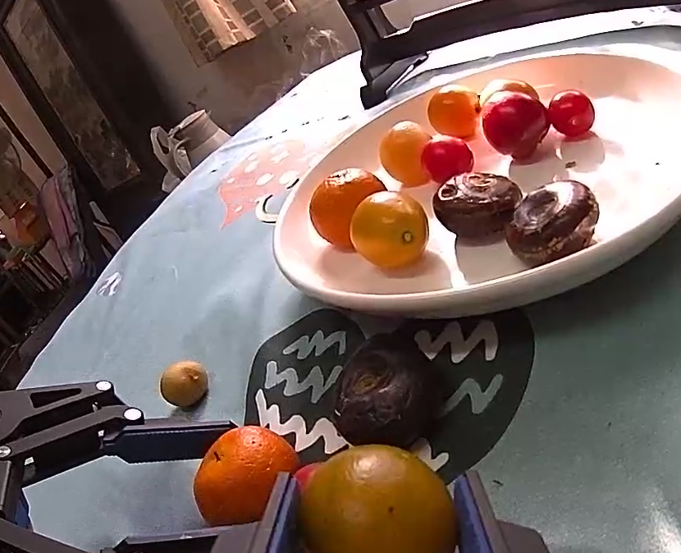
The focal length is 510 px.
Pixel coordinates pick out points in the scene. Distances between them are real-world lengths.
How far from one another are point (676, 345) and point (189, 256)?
378 mm

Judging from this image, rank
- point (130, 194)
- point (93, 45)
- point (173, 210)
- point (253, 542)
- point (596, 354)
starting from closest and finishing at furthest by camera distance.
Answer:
point (253, 542) < point (596, 354) < point (173, 210) < point (93, 45) < point (130, 194)

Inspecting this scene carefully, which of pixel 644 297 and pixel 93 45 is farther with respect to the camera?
pixel 93 45

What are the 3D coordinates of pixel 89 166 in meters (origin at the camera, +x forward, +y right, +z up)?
(1.804, -0.991, 0.467)

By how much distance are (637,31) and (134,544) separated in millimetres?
520

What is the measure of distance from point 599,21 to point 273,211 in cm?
39.0

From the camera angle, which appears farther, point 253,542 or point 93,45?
point 93,45

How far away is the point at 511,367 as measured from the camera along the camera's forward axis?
0.583 feet

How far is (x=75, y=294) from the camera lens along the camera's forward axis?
6.329 ft

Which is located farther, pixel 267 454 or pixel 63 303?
pixel 63 303

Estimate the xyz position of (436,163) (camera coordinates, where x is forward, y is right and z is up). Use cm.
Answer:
(28.6, 5.4, 6.7)

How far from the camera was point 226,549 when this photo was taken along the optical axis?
0.09 meters

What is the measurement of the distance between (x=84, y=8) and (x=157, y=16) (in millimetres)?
267

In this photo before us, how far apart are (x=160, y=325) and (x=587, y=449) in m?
0.31

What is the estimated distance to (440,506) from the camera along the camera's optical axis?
0.10 meters

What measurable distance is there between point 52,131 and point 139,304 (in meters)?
1.80

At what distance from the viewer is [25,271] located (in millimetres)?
3102

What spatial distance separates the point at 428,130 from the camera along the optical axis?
0.36m

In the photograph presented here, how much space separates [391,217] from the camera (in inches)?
9.13

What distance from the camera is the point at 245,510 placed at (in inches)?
6.53

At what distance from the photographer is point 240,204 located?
454 millimetres

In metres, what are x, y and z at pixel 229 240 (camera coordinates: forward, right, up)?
(0.411, -0.092, 0.031)

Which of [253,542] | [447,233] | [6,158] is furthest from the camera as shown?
[6,158]
